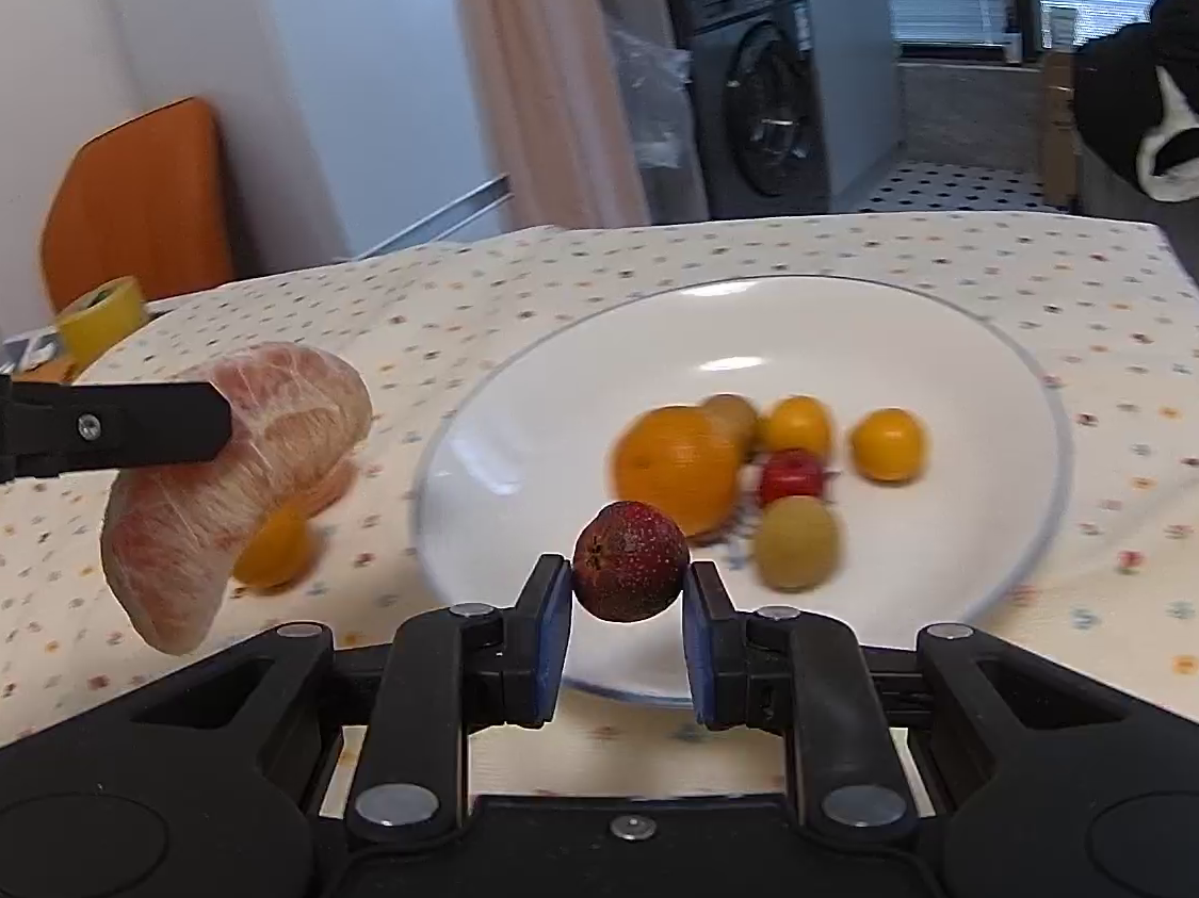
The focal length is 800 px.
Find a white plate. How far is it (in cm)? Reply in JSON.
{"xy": [512, 478], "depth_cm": 27.7}
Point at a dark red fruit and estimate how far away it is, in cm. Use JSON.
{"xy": [630, 555], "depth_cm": 13.2}
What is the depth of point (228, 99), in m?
1.010
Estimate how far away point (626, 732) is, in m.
0.199
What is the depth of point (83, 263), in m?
1.104
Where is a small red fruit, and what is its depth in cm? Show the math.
Pixel: (790, 473)
Endpoints: (760, 480), (825, 470)
Apparent size = √((825 - 760)² + (480 - 470)²) = 66 px
Actual size ≈ 2.1 cm
Distance = focal length · actual size / apparent size = 800 · 2.1 / 66 = 25.5 cm
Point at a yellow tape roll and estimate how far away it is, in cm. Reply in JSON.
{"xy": [115, 310], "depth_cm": 52.5}
